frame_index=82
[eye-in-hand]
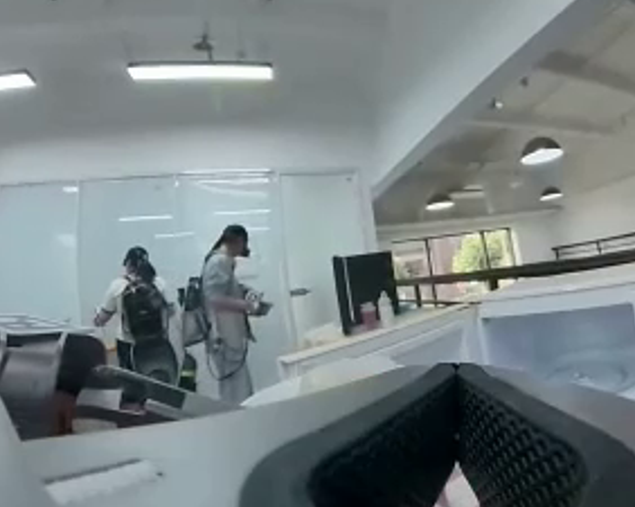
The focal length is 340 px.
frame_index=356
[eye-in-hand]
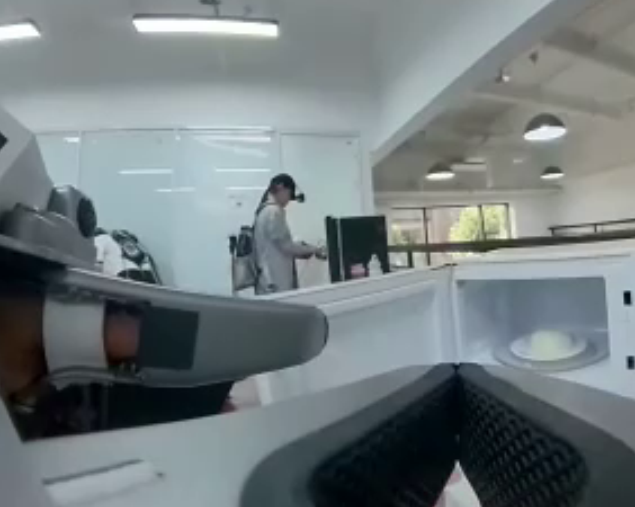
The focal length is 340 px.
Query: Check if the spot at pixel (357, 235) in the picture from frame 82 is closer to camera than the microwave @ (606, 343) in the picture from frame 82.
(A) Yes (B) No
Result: B
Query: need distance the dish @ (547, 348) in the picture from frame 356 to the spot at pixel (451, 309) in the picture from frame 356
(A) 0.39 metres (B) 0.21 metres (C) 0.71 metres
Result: B
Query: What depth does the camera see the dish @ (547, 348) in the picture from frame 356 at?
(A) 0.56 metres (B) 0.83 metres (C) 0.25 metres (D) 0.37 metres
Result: A
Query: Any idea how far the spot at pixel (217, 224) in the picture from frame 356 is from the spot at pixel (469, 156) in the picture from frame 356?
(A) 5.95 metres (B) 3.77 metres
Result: B
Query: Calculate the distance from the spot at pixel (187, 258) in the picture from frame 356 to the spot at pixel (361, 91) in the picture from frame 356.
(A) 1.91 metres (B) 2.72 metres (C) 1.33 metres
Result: B
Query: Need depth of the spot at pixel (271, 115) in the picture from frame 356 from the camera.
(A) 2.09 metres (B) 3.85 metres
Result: B
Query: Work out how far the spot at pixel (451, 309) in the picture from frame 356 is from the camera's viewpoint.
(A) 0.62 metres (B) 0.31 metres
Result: A
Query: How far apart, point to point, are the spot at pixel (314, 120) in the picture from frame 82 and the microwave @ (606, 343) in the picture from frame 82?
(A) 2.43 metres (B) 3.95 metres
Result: B
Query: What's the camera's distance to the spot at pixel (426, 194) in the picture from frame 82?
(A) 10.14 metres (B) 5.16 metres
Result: B
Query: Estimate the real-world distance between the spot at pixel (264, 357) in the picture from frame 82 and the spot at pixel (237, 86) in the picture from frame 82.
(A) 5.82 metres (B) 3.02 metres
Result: B
